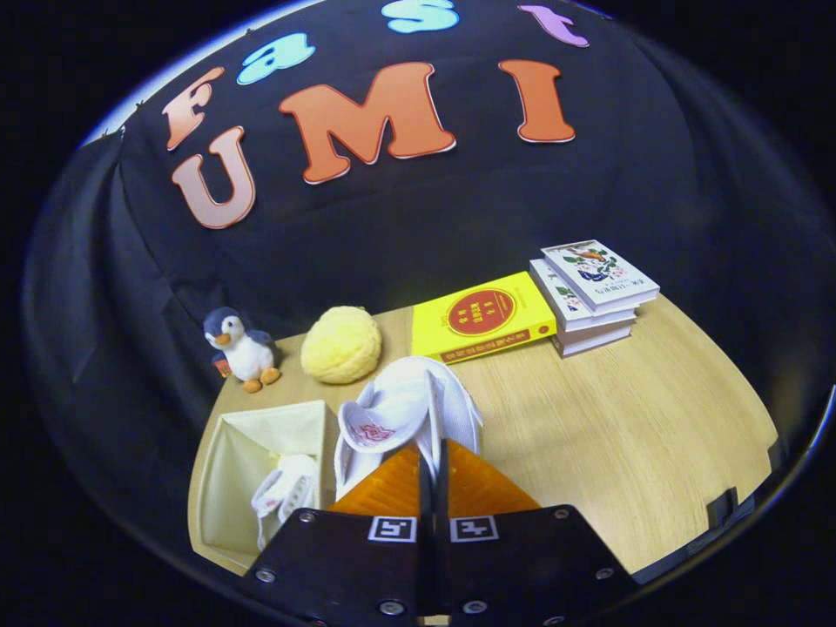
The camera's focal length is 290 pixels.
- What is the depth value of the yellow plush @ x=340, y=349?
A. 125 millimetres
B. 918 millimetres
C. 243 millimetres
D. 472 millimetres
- D
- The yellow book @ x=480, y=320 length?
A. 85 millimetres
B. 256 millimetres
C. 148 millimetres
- B
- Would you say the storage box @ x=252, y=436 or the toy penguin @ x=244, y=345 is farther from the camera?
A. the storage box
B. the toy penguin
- B
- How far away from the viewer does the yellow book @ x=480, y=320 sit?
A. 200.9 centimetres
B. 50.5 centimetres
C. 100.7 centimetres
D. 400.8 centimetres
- B
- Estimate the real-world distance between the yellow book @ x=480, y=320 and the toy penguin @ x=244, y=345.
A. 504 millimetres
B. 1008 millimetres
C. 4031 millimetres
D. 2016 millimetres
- A
